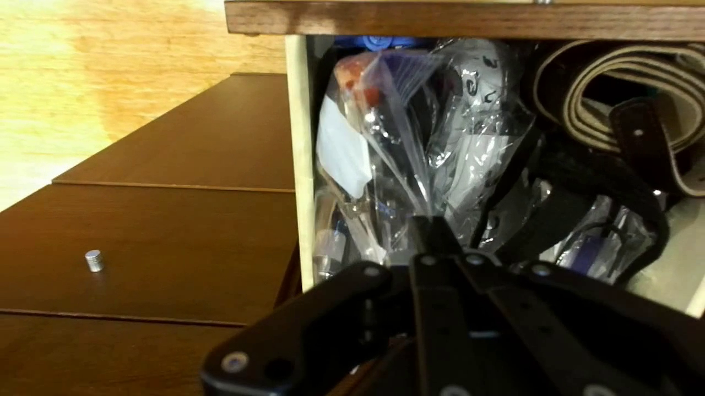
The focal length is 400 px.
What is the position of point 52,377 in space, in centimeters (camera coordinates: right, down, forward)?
(-20.6, 12.1, 27.5)

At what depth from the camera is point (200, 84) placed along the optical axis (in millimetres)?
1217

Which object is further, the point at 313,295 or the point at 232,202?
the point at 232,202

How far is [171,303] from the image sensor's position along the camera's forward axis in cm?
33.9

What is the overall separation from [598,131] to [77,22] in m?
1.382

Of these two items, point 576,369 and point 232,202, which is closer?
point 576,369

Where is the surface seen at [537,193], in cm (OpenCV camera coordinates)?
(13.0, -0.5, 28.8)

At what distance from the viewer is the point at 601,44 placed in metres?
0.246

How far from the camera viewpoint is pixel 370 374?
0.284 feet

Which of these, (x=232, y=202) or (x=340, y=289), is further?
(x=232, y=202)

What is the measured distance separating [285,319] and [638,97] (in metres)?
0.274

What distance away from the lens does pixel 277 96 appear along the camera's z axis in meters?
0.943

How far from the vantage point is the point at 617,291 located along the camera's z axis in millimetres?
111

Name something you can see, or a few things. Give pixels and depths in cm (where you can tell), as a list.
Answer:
- clear ziploc bag (386, 148)
- rolled belt (634, 104): 25.9 cm

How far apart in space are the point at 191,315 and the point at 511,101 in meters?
0.297

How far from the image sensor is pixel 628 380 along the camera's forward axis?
75 mm

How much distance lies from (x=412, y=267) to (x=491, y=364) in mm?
41

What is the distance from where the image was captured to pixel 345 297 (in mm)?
108
